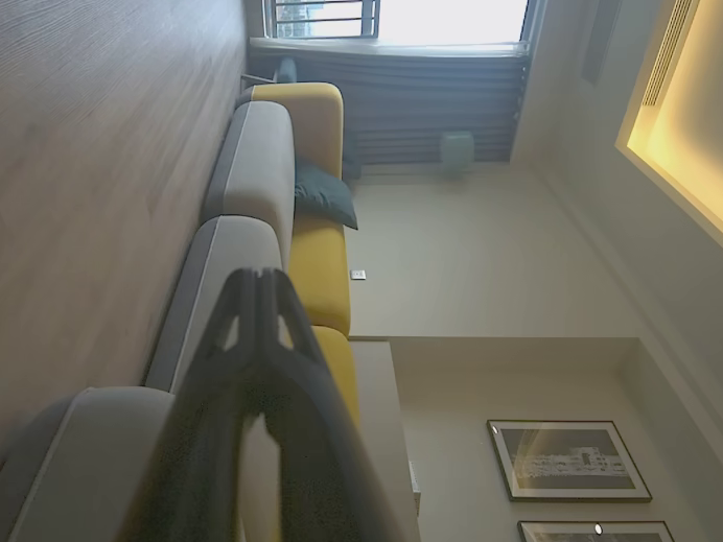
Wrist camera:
1. Can you tell how far the point at (622,481) is from the camera? (in m) Leave out the unit.
2.73
2. Along the viewing direction, how far away is the point at (436,238)? (in m) Leave out the unit.
3.50
3. Depth of the point at (567,245) from the viewer? (in m) Leave out the unit.
3.56
